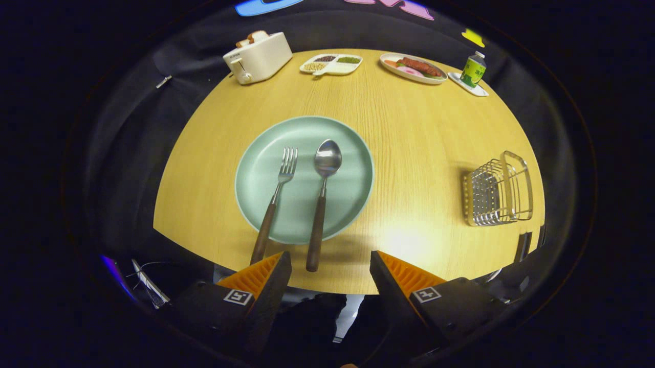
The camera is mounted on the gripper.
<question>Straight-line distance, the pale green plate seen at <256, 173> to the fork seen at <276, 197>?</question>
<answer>67 millimetres.</answer>
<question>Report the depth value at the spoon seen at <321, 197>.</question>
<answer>221 millimetres.</answer>
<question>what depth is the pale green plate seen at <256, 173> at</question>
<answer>249 millimetres.</answer>
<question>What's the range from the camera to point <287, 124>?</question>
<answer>256 millimetres.</answer>
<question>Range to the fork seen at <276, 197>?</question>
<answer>223 millimetres.</answer>
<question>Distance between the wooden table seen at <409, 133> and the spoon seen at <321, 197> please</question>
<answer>197 millimetres.</answer>
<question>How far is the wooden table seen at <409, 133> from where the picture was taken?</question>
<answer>254 millimetres.</answer>
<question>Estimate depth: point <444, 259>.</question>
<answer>186 millimetres.</answer>
